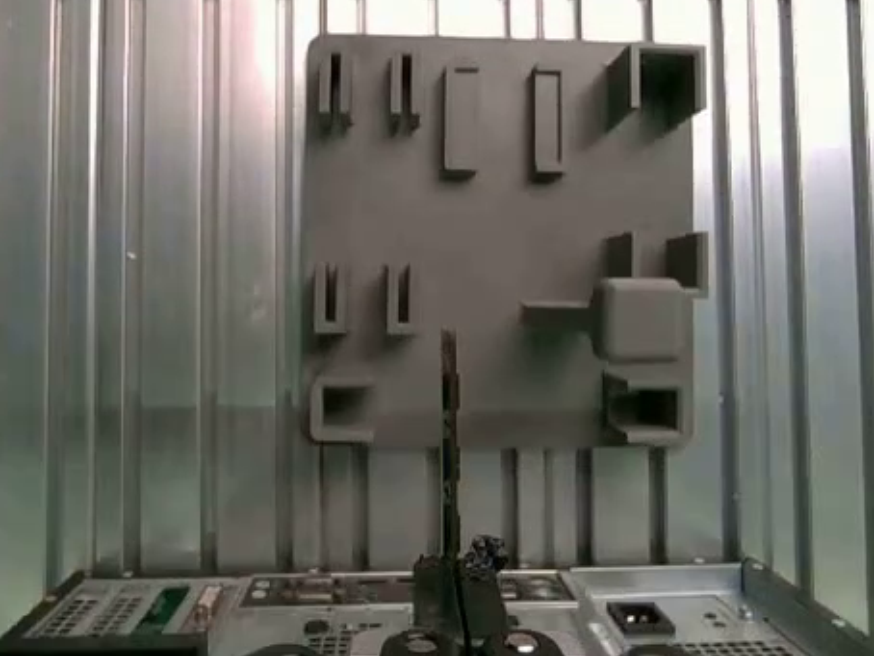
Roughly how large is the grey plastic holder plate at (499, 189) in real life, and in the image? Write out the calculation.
Real size ≈ 21.7 cm
Opposite edges: (501, 447), (509, 41)
Size in the image = √((509 − 501)² + (447 − 41)²) = 406 px
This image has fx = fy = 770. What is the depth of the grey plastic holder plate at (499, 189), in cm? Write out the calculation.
Distance = focal length × real size / size in the image = 770 × 21.7 / 406 = 41.2 cm
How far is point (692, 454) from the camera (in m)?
0.411
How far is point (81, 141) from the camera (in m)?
0.404
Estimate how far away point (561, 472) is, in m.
0.408
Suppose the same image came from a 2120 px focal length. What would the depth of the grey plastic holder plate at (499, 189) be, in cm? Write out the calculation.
Distance = focal length × real size / size in the image = 2120 × 21.7 / 406 = 113.3 cm
